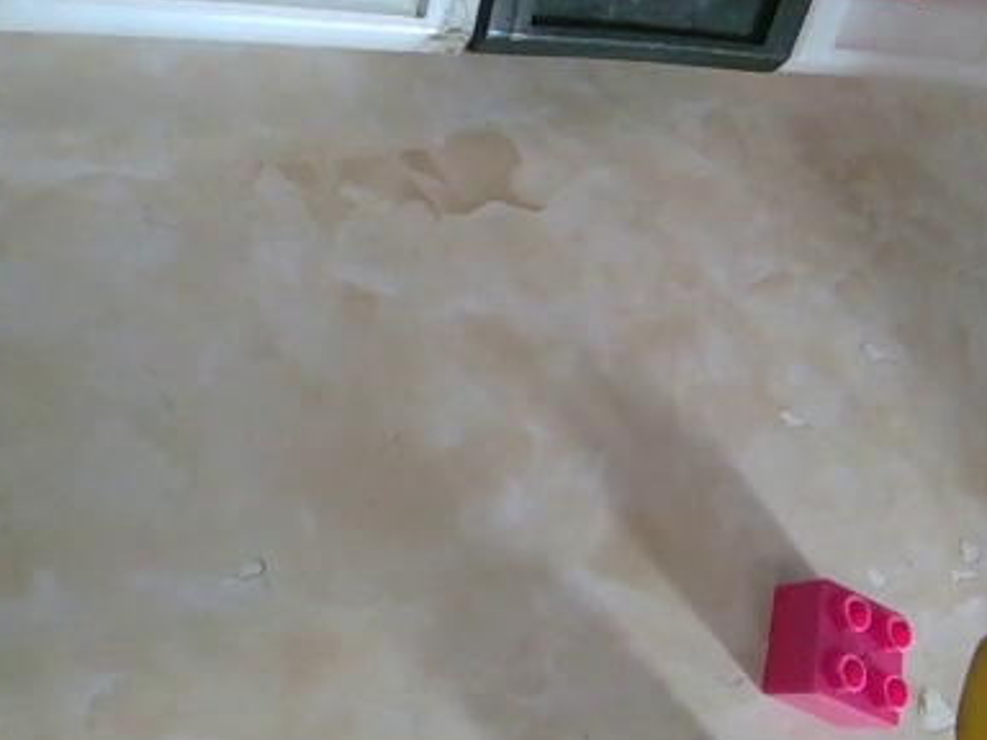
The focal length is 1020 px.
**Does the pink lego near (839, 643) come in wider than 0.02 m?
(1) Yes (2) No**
1

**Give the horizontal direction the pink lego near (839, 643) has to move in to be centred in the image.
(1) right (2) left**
2

